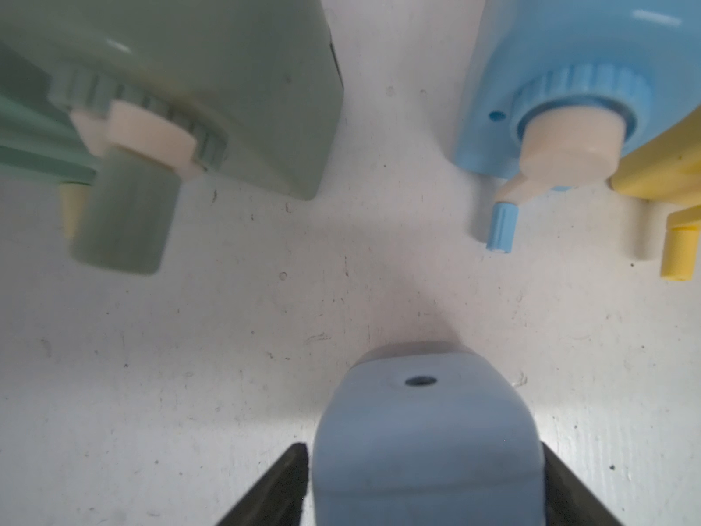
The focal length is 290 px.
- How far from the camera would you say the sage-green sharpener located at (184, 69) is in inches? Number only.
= 2.7
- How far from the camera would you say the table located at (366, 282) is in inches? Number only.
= 5.7
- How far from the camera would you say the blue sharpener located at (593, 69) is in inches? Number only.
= 2.5
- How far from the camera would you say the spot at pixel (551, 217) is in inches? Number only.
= 5.2
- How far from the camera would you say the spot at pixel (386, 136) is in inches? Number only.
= 5.8
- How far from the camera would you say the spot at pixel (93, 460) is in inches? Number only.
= 6.3
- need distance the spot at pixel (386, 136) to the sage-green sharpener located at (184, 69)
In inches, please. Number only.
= 3.8
